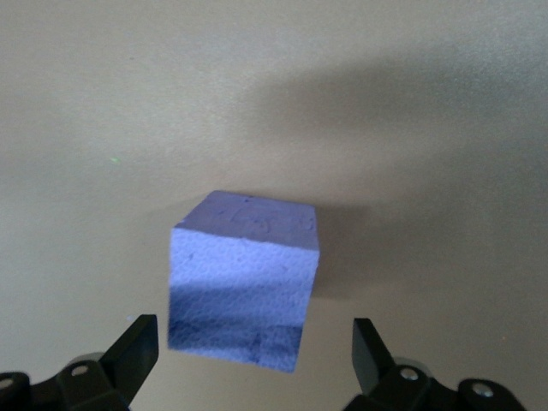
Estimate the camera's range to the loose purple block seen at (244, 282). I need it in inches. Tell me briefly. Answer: It's roughly 5.4 inches from the lens.
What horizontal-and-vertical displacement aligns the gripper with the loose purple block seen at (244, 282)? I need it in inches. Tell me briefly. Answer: Shift 0.1 inches left and 1.4 inches up.
